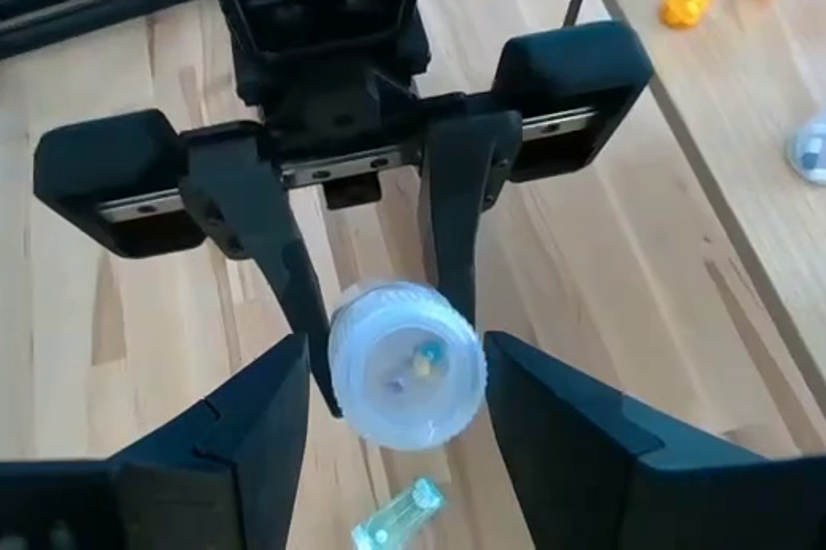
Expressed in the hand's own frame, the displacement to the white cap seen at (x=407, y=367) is 1 mm to the right, 3 mm down and 1 mm back.
